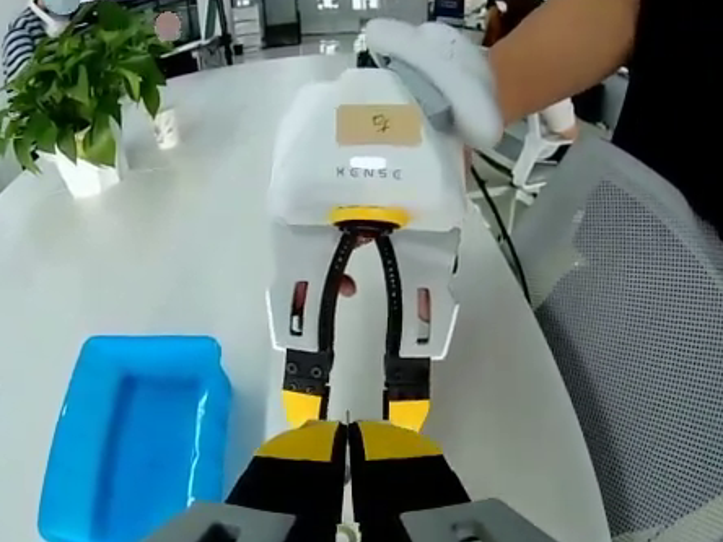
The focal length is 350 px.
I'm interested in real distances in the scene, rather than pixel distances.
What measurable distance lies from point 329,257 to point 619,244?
0.822ft

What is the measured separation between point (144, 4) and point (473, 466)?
6.471m

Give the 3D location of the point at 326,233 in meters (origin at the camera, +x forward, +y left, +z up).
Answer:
(0.160, 0.016, 0.018)

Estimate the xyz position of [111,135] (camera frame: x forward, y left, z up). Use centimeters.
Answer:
(38.5, 37.3, 20.3)

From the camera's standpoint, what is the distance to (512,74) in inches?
7.84

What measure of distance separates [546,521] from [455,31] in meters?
0.271

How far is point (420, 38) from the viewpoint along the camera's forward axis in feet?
0.295

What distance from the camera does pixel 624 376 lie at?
0.209 metres

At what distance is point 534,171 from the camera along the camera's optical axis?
128.5 centimetres

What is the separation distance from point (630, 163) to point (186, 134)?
0.778 meters

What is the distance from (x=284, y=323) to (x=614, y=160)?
12.01 inches

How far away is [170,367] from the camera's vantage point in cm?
22.3

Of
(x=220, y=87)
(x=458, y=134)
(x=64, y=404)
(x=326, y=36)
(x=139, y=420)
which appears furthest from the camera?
(x=326, y=36)

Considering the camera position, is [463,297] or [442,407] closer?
[442,407]

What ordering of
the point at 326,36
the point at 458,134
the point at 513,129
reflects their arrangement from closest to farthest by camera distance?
1. the point at 458,134
2. the point at 513,129
3. the point at 326,36

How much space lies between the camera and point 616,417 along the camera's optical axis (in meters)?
0.202

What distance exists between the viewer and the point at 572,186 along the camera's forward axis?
0.925 feet

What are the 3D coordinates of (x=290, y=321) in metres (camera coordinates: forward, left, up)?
(0.162, 0.034, -0.024)

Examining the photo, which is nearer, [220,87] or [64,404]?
[64,404]

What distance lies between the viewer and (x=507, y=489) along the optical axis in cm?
18.1

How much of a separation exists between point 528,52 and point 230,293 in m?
0.329

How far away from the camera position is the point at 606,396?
0.219m

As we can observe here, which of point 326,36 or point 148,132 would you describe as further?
point 326,36
